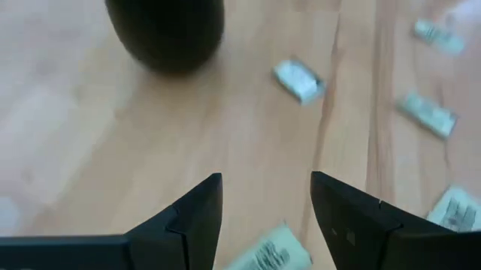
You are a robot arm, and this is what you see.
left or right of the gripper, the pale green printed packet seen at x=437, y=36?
With the gripper as reference, the pale green printed packet seen at x=437, y=36 sits to the right.
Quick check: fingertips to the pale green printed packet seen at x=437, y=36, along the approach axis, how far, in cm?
Along the gripper's pointing direction, the pale green printed packet seen at x=437, y=36 lies ahead of the fingertips by 23.9 cm.
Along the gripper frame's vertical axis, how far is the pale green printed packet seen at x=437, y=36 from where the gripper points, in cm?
For the arm to point straight at the pale green printed packet seen at x=437, y=36, its up/down shift in the tool frame is 7.2 cm up.
